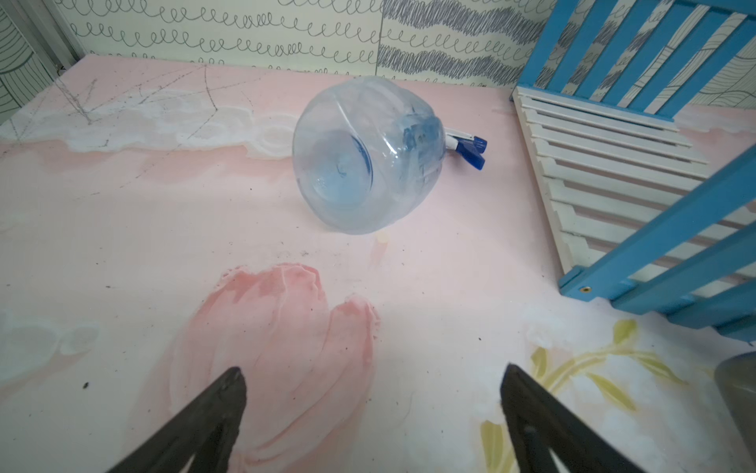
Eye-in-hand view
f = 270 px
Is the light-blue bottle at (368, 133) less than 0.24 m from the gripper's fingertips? Yes.
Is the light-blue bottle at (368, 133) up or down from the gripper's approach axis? Up.
